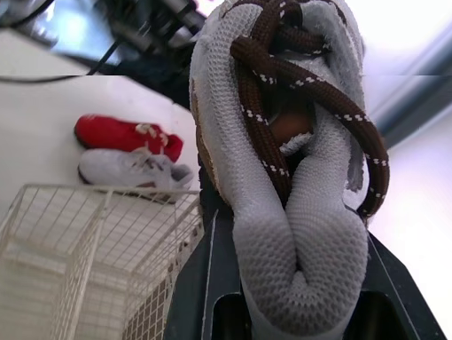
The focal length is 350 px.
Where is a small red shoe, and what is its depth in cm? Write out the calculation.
Pixel: (100, 131)
Edges: (74, 128), (182, 146)
Apparent size = sqrt((182 - 74)^2 + (146 - 128)^2) = 109 px
True size ≈ 16.4 cm
Distance = focal length * true size / apparent size = 350 * 16.4 / 109 = 52.7 cm
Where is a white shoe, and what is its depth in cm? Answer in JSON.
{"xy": [108, 167], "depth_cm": 47.7}
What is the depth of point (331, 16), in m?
0.079
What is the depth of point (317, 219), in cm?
6.2
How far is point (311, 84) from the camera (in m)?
0.071
